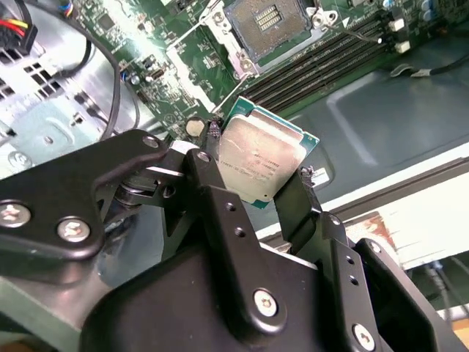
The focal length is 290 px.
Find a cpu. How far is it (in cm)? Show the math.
Position in the image: (266, 160)
Opposite edges: (220, 135), (291, 175)
Size in pixels = √((291 − 220)² + (175 − 135)²) = 81 px
Actual size ≈ 4.3 cm
Depth = focal length × actual size / size in pixels = 290 × 4.3 / 81 = 15.4 cm
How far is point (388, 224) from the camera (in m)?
0.423
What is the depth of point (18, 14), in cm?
23.3
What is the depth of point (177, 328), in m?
0.056
